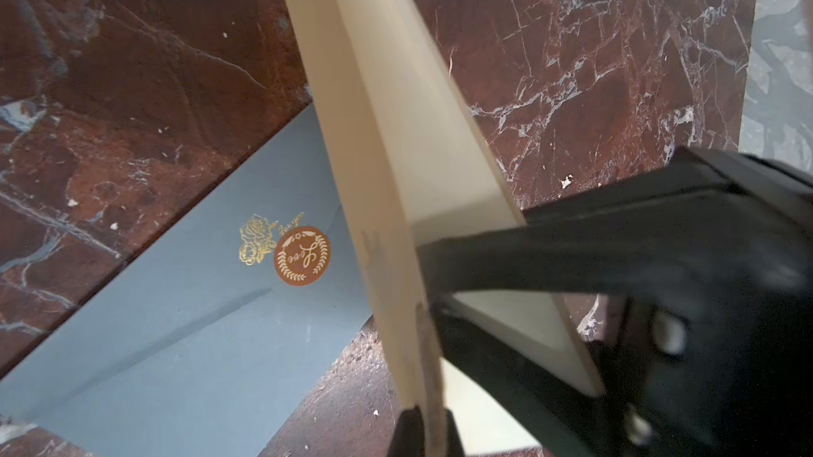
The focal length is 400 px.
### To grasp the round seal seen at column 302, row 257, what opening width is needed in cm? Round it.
3

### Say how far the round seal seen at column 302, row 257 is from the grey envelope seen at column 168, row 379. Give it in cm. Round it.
8

